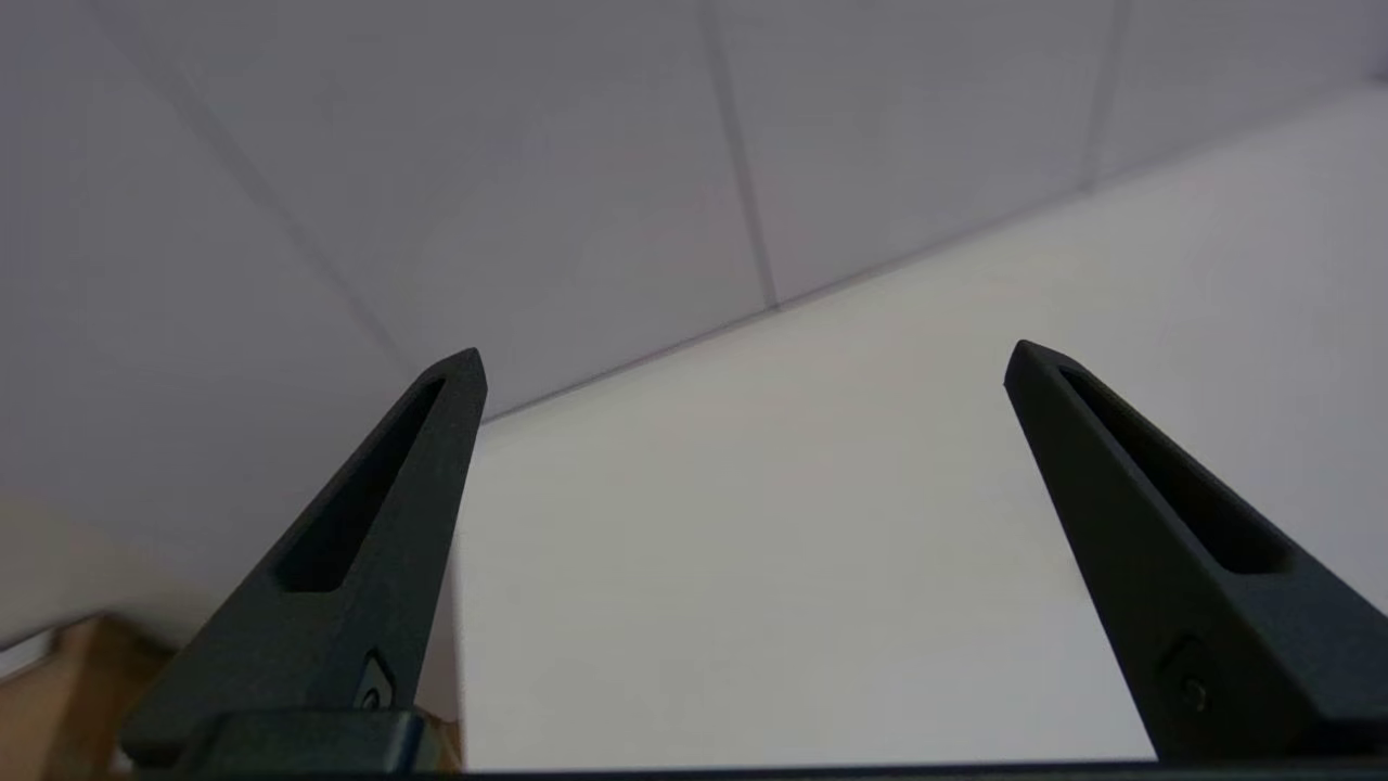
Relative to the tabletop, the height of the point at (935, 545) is 0.0 centimetres.
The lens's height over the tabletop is 58.1 centimetres.
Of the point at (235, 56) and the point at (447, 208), the point at (447, 208) is lower.
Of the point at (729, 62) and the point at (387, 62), the point at (387, 62) is higher.
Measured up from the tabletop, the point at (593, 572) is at 0.0 centimetres.
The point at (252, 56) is 43.2 centimetres above the tabletop.
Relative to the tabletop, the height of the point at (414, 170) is 31.1 centimetres.
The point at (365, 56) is 40.6 centimetres above the tabletop.
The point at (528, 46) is 37.1 centimetres above the tabletop.
